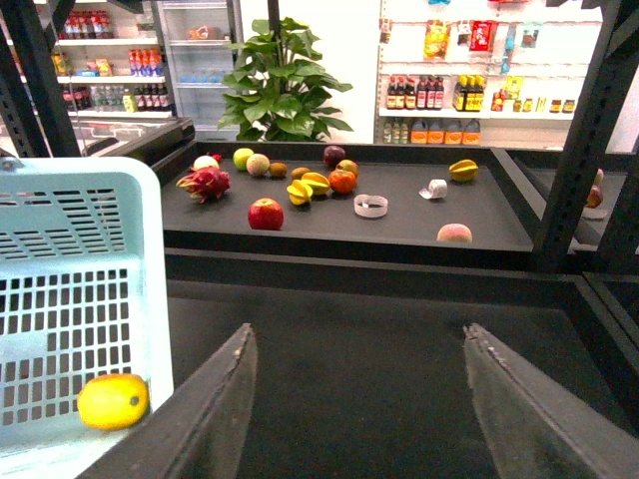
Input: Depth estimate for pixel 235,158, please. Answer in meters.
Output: 1.47
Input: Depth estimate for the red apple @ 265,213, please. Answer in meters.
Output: 1.04
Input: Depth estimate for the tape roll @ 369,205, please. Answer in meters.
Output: 1.17
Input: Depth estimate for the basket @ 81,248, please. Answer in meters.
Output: 0.48
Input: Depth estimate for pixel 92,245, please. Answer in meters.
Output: 0.48
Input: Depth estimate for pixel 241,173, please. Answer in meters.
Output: 1.42
